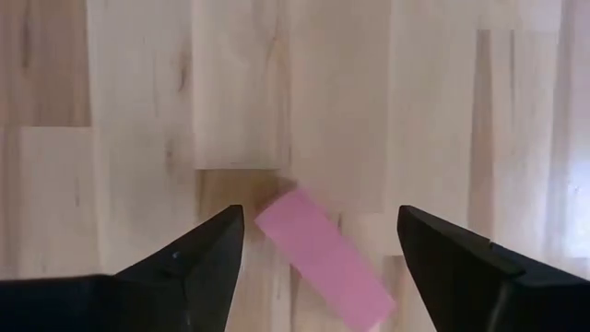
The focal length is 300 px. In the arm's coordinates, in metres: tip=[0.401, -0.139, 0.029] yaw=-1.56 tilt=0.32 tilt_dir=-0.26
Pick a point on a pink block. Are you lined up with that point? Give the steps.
Pink block: pixel (322, 260)
Where the gripper would land: (317, 202)
Error right in the image ≈ 0.003 m
Error up in the image ≈ -0.027 m
Image right, in the arm's axes = (cos(yaw), sin(yaw)) = (cos(-1.56), sin(-1.56)) = (0.011, -1.000)
Image up, in the arm's axes = (-sin(yaw), cos(yaw)) = (1.000, 0.011)
Move = error right * image right + error up * image up = 0.003 * (0.011, -1.000) + (-0.027) * (1.000, 0.011) = (-0.027, -0.003) m
Goal = tip + move = (0.401, -0.139) + (-0.027, -0.003) = (0.374, -0.142) m
Distance to move = sqrt((-0.027)^2 + (-0.003)^2) = 0.027 m
Lined up (within 0.02 m)? 0.027 >= 0.02, so no
